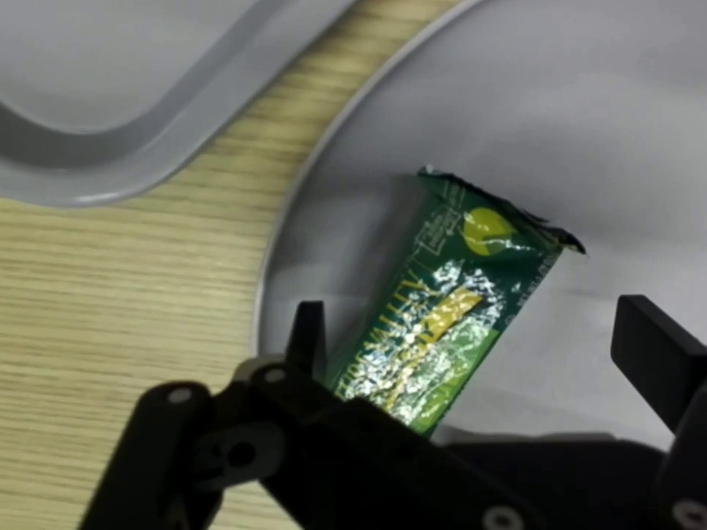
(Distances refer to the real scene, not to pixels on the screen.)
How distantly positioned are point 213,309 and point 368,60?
0.10m

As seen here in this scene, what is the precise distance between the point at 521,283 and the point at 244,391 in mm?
87

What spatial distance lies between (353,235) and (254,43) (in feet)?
0.21

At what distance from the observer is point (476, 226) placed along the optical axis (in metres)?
0.15

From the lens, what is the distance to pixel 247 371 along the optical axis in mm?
121

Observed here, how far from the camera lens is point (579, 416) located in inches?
7.62

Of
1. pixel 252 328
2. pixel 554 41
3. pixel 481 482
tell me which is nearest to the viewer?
pixel 481 482

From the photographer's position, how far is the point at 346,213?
172mm

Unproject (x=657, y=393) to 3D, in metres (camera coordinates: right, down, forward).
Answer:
(0.078, 0.033, 0.136)

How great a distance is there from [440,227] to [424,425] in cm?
6.6

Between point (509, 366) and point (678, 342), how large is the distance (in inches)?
2.64

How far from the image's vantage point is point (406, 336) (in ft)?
0.55

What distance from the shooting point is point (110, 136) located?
0.17 metres

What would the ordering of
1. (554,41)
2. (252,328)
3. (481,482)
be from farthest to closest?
(252,328), (554,41), (481,482)

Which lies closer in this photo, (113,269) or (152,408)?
(152,408)

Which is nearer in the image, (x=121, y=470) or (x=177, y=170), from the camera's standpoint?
(x=121, y=470)

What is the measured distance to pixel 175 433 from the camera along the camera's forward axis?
0.10 meters

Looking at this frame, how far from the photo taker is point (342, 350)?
0.18m

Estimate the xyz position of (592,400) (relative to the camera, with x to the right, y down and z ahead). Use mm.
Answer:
(85, 48, 191)

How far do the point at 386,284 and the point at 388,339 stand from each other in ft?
0.06

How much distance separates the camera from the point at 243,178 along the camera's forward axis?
17.6 cm

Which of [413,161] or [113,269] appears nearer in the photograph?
[413,161]

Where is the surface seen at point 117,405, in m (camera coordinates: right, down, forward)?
(-0.090, 0.054, 0.209)
